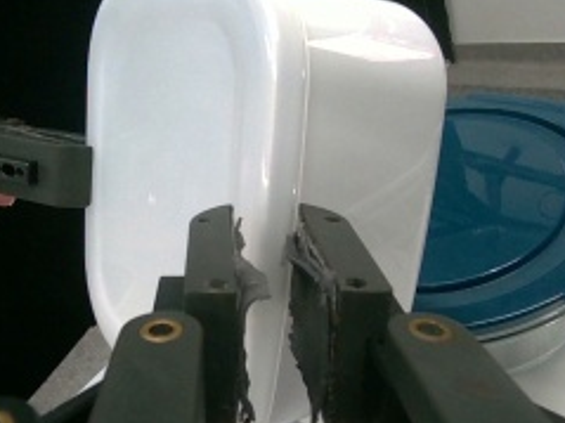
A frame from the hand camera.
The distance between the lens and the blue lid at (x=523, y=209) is 224 millimeters.
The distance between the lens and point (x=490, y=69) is 1933 millimeters.
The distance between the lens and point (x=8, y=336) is 1211 millimeters.
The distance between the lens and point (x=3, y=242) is 1122 millimeters.
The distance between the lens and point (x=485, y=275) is 208 millimeters.
